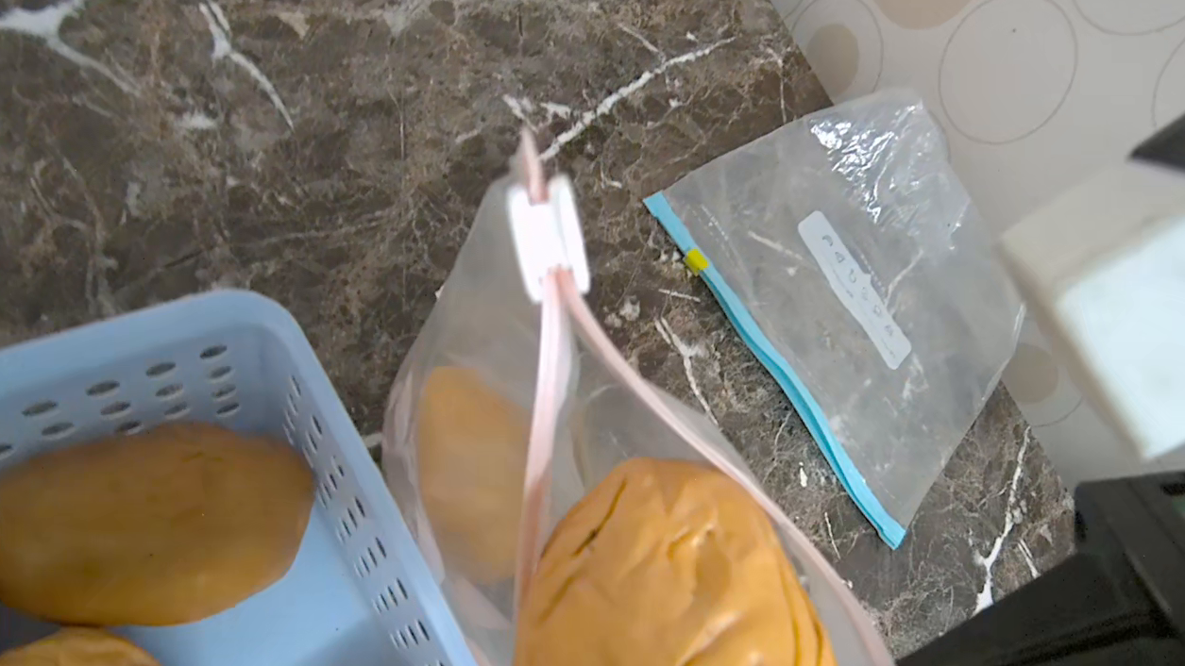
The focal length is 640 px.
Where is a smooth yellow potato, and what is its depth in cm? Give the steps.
Position in the image: (151, 526)
Edges: (122, 437), (165, 623)
Size in pixels = sqrt((165 - 122)^2 + (623 - 437)^2) = 191 px
Real size: about 5.7 cm
Distance from the camera = focal length * real size / size in pixels = 640 * 5.7 / 191 = 19.1 cm
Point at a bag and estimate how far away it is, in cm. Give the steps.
Position in the image: (831, 236)
Edges: (770, 134), (972, 421)
Size in pixels = sqrt((972 - 770)^2 + (421 - 134)^2) = 351 px
Real size: about 26.1 cm
Distance from the camera = focal length * real size / size in pixels = 640 * 26.1 / 351 = 47.6 cm
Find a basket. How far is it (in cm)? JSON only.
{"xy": [333, 660], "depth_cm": 25.0}
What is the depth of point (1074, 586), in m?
0.123
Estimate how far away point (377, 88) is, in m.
0.342
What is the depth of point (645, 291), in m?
0.388
